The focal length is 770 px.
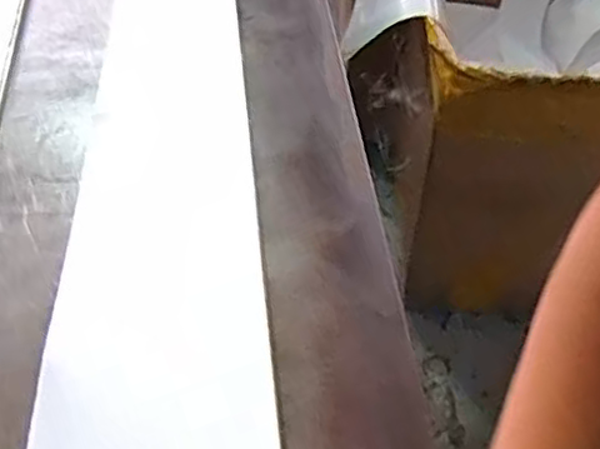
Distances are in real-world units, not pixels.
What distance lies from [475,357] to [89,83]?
3.034ft

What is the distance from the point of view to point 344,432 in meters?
0.451

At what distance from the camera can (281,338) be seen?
49.0 cm

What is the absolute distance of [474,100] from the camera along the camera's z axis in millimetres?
1006

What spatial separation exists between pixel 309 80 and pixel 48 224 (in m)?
0.233

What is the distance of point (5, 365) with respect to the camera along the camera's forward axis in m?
0.477

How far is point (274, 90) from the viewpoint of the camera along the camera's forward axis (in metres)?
0.619

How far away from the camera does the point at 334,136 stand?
0.591 meters

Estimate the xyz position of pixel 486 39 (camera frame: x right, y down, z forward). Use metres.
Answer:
(0.326, -0.322, 1.297)

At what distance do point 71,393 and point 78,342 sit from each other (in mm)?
34

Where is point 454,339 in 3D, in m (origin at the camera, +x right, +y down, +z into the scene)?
(0.274, 0.202, 1.346)

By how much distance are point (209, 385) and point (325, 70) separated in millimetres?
280

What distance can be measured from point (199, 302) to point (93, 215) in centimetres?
9.7

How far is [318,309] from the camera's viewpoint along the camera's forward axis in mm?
503

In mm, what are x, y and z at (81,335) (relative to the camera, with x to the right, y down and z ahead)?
(-135, 69, 493)

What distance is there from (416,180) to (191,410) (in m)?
0.812

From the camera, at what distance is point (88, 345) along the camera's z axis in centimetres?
49.0

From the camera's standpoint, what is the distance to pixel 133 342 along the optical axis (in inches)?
19.64
